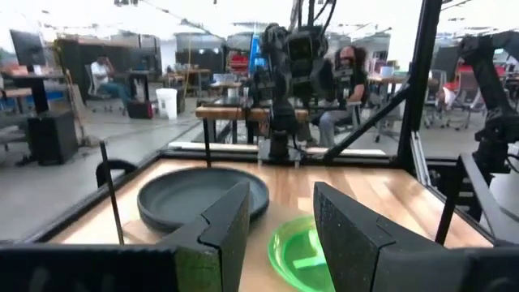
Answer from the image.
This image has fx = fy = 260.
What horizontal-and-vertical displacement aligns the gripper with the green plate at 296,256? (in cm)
3.4 centimeters right, 19.0 centimeters down

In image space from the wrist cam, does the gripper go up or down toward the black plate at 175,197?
down

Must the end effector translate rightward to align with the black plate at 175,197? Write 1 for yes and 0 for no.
0

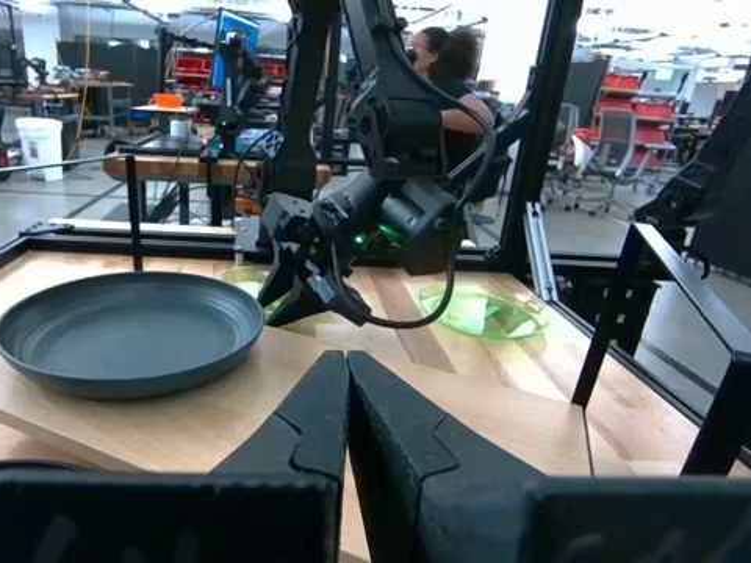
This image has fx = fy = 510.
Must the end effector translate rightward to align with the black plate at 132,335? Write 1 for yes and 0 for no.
0

